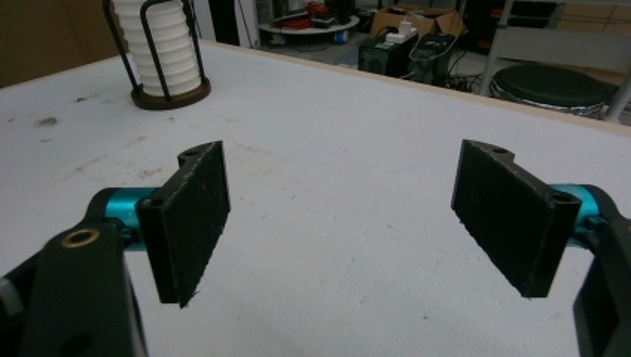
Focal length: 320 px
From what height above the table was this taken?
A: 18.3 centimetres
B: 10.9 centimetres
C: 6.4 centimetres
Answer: A: 18.3 centimetres
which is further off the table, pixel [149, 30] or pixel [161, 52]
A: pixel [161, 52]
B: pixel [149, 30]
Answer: B: pixel [149, 30]
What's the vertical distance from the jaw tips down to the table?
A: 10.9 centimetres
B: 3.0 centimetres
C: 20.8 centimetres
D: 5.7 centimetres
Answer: A: 10.9 centimetres
